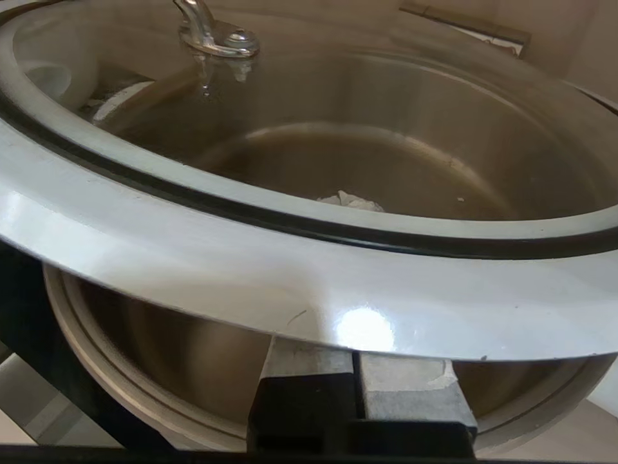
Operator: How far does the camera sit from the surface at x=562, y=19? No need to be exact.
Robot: about 0.34 m
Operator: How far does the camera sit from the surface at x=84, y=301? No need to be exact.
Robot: about 0.17 m
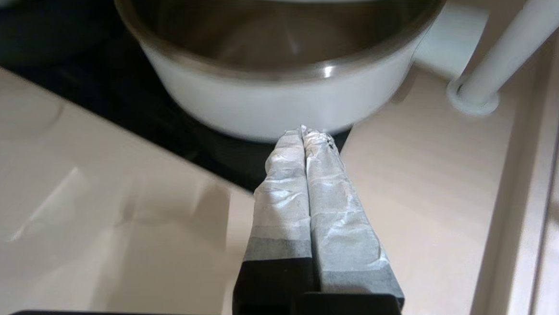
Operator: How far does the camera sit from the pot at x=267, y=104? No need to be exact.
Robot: about 0.27 m
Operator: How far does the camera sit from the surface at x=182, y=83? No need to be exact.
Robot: about 0.28 m
